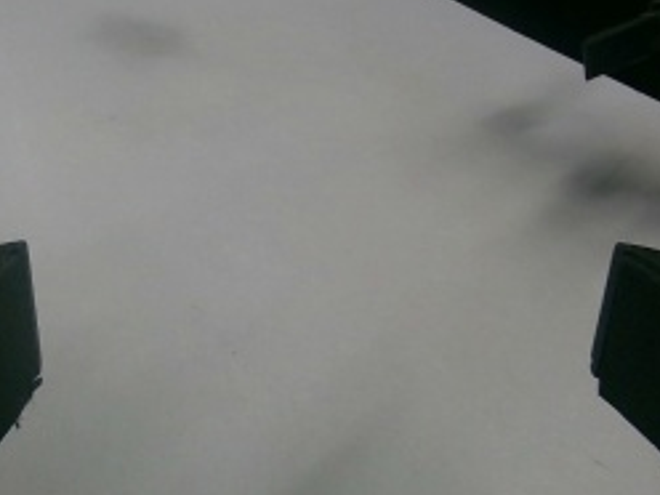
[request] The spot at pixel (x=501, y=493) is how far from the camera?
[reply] 19.5 centimeters
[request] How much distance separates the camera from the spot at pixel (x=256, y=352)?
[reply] 20.1 centimeters
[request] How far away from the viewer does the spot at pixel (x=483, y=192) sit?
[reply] 33.4 centimeters
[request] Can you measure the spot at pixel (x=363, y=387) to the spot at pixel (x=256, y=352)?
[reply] 3.9 centimeters
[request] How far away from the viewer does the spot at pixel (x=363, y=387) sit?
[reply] 20.7 centimeters
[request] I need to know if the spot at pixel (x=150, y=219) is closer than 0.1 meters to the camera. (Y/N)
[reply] N
